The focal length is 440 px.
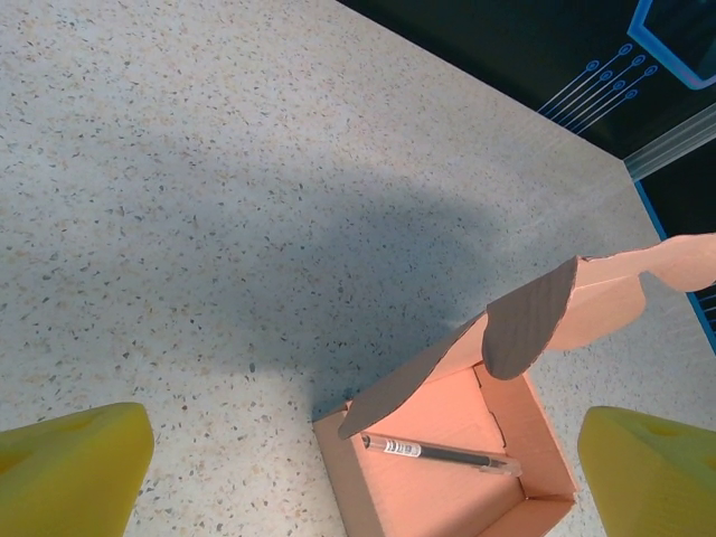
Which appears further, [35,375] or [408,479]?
[408,479]

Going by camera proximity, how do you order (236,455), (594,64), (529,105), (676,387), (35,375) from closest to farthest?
1. (35,375)
2. (236,455)
3. (676,387)
4. (594,64)
5. (529,105)

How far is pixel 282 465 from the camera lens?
0.23 meters

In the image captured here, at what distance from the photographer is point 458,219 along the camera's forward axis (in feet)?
1.37

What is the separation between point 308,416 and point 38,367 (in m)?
0.13

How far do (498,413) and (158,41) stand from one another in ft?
1.20

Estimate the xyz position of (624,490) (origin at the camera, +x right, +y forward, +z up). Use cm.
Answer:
(4.9, 7.8, -4.1)

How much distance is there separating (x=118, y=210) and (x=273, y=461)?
16.1 centimetres

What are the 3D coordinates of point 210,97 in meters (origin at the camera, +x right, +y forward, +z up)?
(-0.106, 0.312, 0.123)

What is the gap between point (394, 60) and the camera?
19.03 inches

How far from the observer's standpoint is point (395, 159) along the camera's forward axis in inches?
15.90

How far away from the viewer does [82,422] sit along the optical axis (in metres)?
0.08

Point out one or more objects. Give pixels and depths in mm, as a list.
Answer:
- box [431, 498]: 268 mm
- lid [531, 319]: 127 mm
- pen [442, 453]: 281 mm

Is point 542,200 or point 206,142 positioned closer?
point 206,142

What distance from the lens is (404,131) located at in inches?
17.05

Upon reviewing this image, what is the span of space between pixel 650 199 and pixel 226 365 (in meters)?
0.87

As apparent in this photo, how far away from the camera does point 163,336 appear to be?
0.739ft

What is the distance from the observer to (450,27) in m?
0.55
